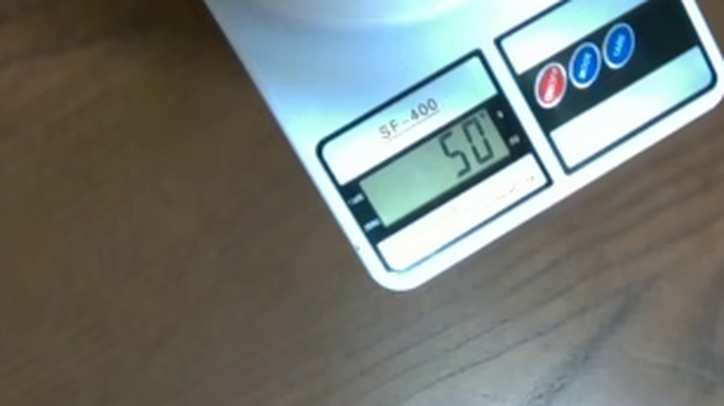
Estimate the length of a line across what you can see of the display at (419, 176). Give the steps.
True span ≈ 5.1 cm
Opposite edges: (373, 204), (497, 131)
Span in the image = √((497 - 373)² + (204 - 131)²) = 144 px
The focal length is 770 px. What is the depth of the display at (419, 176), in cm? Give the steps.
Depth = focal length · true span / span in the image = 770 · 5.1 / 144 = 27.3 cm
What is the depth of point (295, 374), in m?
0.285
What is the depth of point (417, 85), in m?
0.266
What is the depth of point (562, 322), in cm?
29.3
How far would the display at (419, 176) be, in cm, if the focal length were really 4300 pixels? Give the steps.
Depth = focal length · true span / span in the image = 4300 · 5.1 / 144 = 152.3 cm
